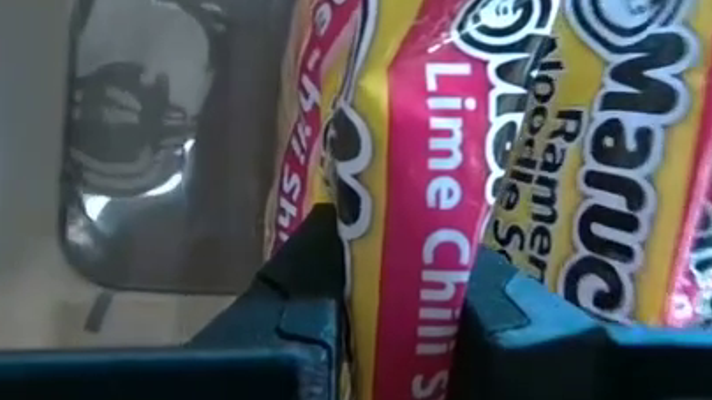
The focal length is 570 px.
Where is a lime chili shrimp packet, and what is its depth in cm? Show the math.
Location: (452, 41)
Edges: (340, 97), (512, 143)
Apparent span = sqrt((512 - 340)**2 + (143 - 97)**2) = 178 px
Real span ~ 2.1 cm
Distance from the camera = focal length * real span / apparent span = 570 * 2.1 / 178 = 6.7 cm
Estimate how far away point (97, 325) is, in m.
0.193
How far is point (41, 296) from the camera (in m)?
0.188
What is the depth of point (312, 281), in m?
0.074
